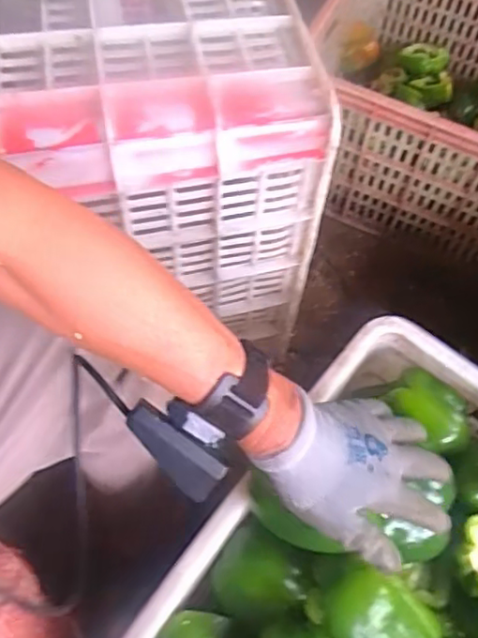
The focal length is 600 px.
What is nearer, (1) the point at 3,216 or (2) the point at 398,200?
(1) the point at 3,216

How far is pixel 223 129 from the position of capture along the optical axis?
1.404ft

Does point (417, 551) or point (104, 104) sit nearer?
point (104, 104)

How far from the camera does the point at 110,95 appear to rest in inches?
16.86

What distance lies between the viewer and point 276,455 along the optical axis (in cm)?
37.2

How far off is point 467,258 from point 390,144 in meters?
0.261

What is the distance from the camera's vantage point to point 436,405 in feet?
1.858

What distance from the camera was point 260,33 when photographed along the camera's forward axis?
0.485 metres

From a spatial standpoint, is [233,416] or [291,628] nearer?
[233,416]

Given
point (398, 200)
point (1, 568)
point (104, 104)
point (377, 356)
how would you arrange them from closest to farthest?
point (104, 104), point (1, 568), point (377, 356), point (398, 200)

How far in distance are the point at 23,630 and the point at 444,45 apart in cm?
116.5

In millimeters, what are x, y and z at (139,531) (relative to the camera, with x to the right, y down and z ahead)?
(-106, 226, 710)

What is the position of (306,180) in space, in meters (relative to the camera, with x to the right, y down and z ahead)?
(0.058, -0.120, 0.508)

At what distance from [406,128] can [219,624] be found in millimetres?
630

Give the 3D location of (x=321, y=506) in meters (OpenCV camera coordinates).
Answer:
(0.052, 0.113, 0.391)

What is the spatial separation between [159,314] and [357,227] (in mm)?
771

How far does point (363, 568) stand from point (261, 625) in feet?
0.307

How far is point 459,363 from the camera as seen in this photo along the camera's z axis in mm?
578

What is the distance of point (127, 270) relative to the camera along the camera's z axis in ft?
1.028

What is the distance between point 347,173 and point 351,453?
2.138 ft

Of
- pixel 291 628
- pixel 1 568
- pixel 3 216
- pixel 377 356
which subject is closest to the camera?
pixel 3 216

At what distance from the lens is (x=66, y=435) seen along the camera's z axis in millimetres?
491

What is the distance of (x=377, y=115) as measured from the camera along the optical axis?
816 millimetres
